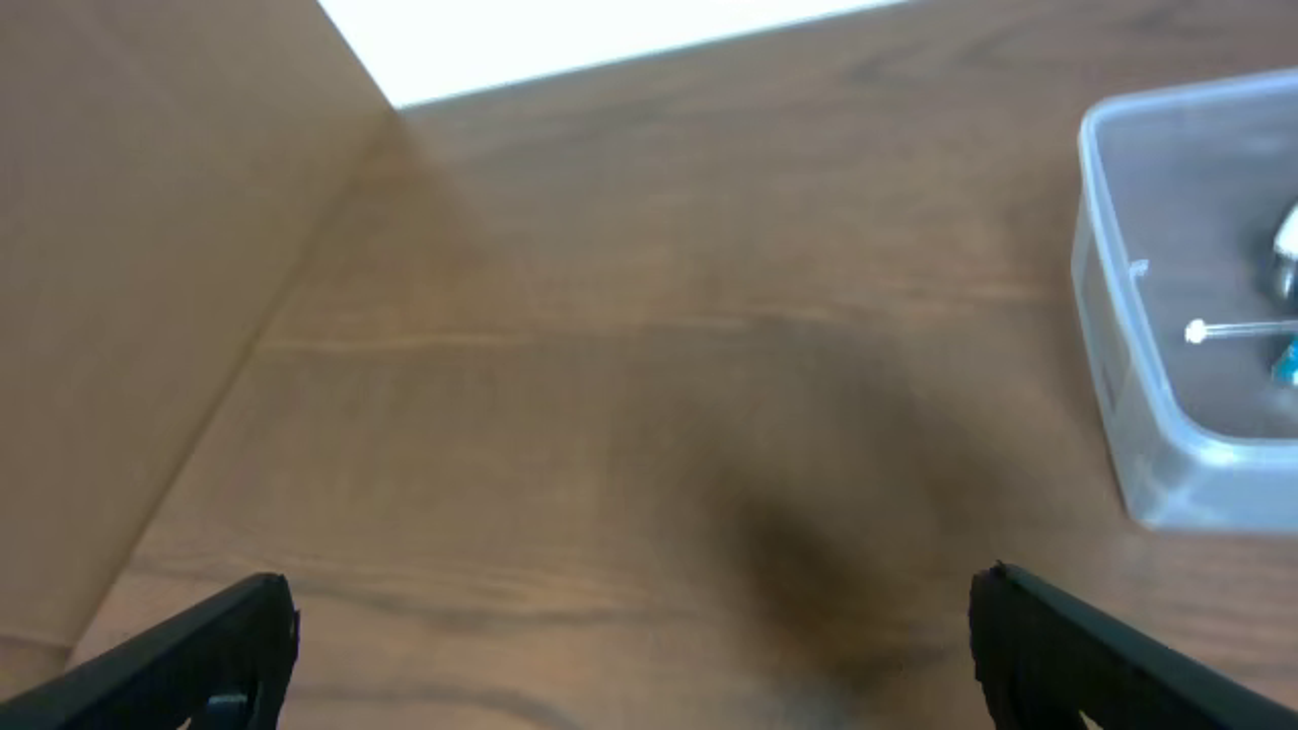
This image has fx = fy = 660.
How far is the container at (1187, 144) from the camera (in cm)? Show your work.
Actual size ≈ 19.6 cm
Edges: (1184, 88), (1184, 528)
Apparent size = 528 - 88 = 440 px
Distance from the camera = focal length · actual size / apparent size = 660 · 19.6 / 440 = 29.4 cm
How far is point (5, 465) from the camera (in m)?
0.42
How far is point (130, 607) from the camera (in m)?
0.45
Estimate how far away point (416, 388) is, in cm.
48.7
